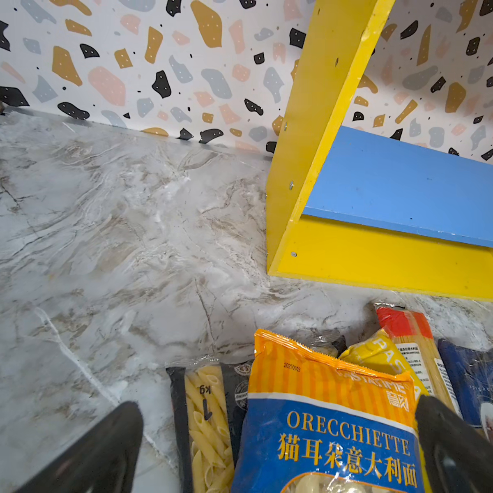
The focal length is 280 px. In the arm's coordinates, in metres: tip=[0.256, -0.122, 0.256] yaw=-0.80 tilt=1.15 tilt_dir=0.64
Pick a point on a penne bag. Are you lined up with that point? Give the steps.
Penne bag: at (204, 418)
Where the gripper would land if lowered vertically: (216, 466)
Error right in the image ≈ -0.015 m
Error up in the image ≈ 0.036 m
Image right, in the arm's axes = (cos(yaw), sin(yaw)) = (cos(-0.80), sin(-0.80)) = (0.697, -0.717)
Image up, in the arm's axes = (-sin(yaw), cos(yaw)) = (0.717, 0.697)
Move = error right · image right + error up · image up = -0.015 · (0.697, -0.717) + 0.036 · (0.717, 0.697) = (0.015, 0.036) m
New position = tip + move = (0.256, -0.122) + (0.015, 0.036) = (0.271, -0.086) m
Distance to move = √(0.015² + 0.036²) = 0.039 m
Lined up (within 0.02 m)? 0.039 ≥ 0.02, so no
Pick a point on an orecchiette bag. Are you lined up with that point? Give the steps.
Orecchiette bag: at (317, 426)
Where the gripper would land if lowered vertically: (216, 466)
Error right in the image ≈ 0.073 m
Error up in the image ≈ 0.022 m
Image right, in the arm's axes = (cos(yaw), sin(yaw)) = (cos(-0.80), sin(-0.80)) = (0.697, -0.717)
Image up, in the arm's axes = (-sin(yaw), cos(yaw)) = (0.717, 0.697)
Move = error right · image right + error up · image up = 0.073 · (0.697, -0.717) + 0.022 · (0.717, 0.697) = (0.067, -0.037) m
New position = tip + move = (0.256, -0.122) + (0.067, -0.037) = (0.323, -0.159) m
Distance to move = √(0.067² + (-0.037)²) = 0.077 m
Lined up (within 0.02 m)? 0.077 ≥ 0.02, so no
